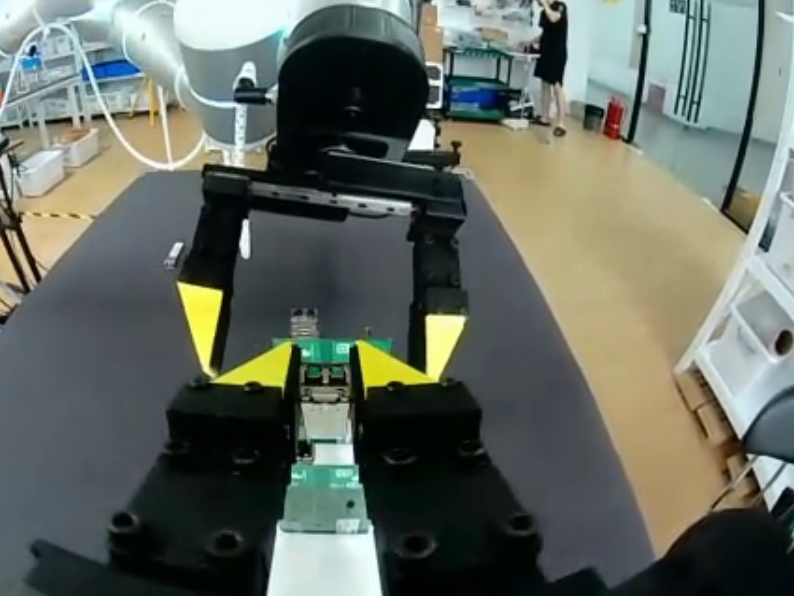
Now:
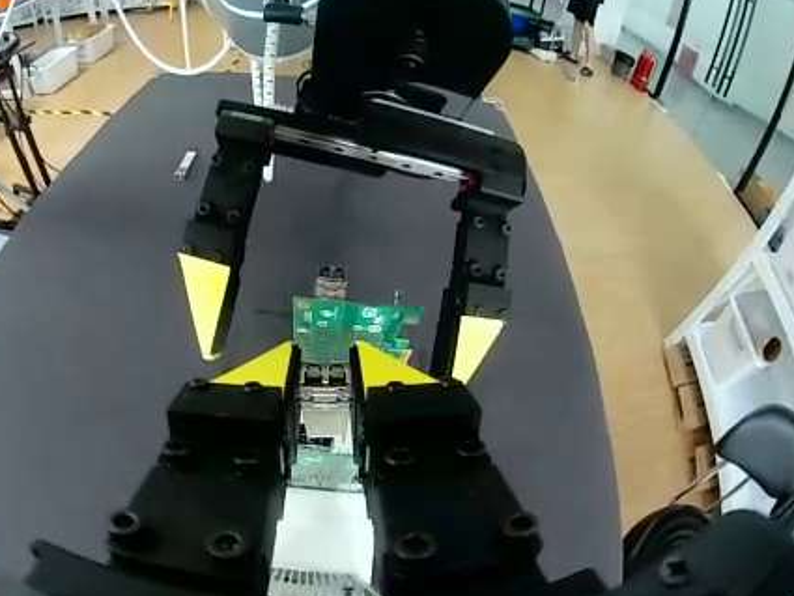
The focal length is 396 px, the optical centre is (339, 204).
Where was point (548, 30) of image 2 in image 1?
[517, 99]
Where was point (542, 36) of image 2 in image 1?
[512, 105]
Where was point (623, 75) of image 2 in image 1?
[595, 128]
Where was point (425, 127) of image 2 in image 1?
[373, 170]
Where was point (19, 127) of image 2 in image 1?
[10, 226]
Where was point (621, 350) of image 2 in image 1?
[630, 389]
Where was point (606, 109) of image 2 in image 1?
[582, 163]
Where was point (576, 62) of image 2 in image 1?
[548, 124]
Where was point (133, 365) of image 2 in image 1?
[130, 433]
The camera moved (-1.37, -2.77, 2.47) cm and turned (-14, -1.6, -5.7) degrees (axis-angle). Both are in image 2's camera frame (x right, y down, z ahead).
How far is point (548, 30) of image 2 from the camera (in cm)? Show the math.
Same point in image 1: (517, 99)
Lens distortion: too large to triangulate
Depth ≈ 330.6 cm
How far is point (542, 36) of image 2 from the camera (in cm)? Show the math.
Same point in image 1: (512, 105)
Lens distortion: too large to triangulate
Depth ≈ 330.7 cm
